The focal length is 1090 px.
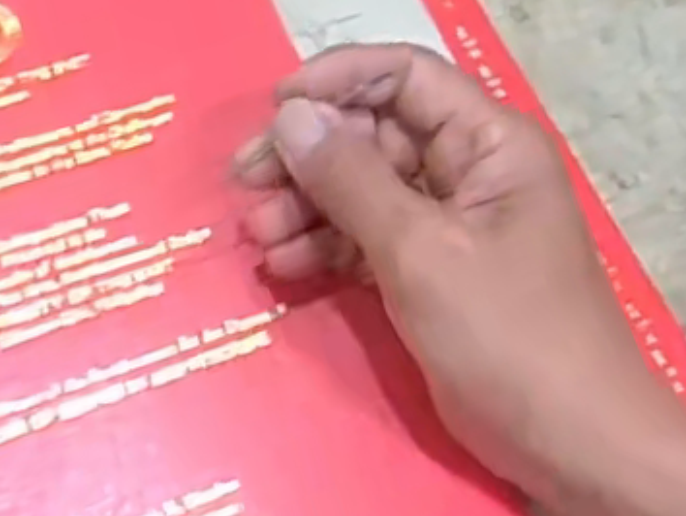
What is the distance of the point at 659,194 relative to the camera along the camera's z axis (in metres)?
0.405

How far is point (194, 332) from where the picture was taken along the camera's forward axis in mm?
355

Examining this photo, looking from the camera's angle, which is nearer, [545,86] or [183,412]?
[183,412]

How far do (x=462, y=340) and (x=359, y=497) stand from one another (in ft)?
0.232

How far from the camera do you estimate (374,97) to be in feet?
1.103

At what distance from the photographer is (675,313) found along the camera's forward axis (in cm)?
38.4

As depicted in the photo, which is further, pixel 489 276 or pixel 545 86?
pixel 545 86

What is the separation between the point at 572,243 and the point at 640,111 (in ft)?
0.403

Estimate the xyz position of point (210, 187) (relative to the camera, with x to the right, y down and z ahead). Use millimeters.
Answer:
(-46, -25, 378)

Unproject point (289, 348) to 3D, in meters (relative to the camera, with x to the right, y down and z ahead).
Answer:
(-0.018, 0.029, 0.359)

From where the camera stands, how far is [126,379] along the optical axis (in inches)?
13.59

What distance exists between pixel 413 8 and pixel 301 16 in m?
0.044

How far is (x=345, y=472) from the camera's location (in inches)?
13.59

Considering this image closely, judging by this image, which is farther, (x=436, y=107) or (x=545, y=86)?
(x=545, y=86)

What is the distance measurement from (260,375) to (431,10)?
164mm

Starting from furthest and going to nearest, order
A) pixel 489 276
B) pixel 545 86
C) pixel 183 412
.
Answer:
pixel 545 86, pixel 183 412, pixel 489 276

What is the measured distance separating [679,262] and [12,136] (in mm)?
240

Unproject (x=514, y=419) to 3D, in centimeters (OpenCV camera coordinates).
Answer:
(4.6, 4.3, 30.3)

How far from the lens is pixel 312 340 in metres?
0.362

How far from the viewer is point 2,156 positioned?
375mm

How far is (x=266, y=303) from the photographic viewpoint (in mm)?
364

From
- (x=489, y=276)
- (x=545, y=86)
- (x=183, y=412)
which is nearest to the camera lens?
(x=489, y=276)

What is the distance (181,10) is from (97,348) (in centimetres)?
13.8
